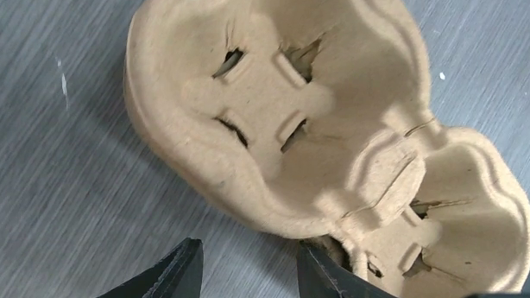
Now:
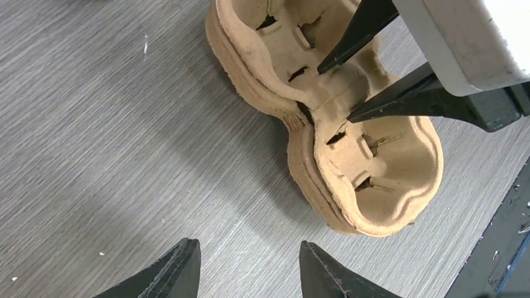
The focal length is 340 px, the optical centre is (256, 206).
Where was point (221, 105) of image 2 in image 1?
hidden
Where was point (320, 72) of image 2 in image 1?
moved
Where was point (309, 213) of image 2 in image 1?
hidden
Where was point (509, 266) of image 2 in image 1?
out of view
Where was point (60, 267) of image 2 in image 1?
out of view
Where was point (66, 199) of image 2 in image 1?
out of view
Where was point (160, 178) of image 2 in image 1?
hidden
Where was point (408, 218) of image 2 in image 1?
out of view
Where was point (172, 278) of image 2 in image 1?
on the gripper
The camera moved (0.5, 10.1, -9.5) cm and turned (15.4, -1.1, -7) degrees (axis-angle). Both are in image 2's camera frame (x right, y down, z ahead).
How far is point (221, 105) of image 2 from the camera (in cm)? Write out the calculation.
Same point in image 1: hidden, so can't triangulate
Depth ≈ 28.3 cm
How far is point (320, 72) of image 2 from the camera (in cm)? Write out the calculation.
Same point in image 1: it moved, so can't triangulate
Depth ≈ 22.9 cm
